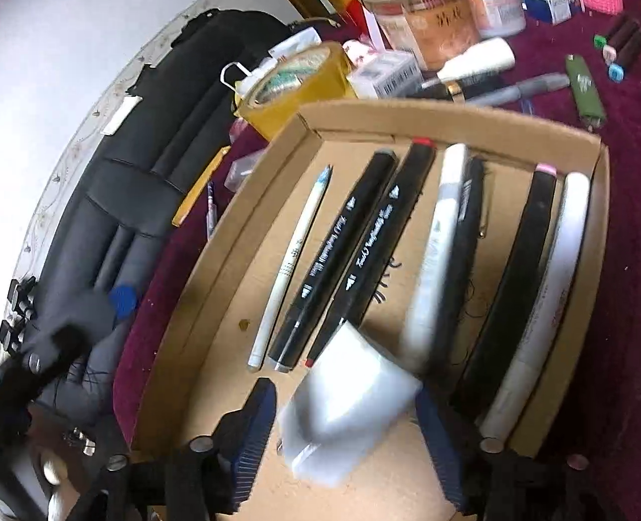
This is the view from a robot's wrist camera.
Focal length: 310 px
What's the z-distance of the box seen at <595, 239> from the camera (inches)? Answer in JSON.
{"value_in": 3.4}
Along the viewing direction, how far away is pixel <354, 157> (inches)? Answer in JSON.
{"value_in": 8.2}
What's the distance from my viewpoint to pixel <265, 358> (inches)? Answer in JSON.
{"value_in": 7.0}
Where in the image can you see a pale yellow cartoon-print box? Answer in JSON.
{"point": null}
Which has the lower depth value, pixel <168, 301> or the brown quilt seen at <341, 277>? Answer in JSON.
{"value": null}
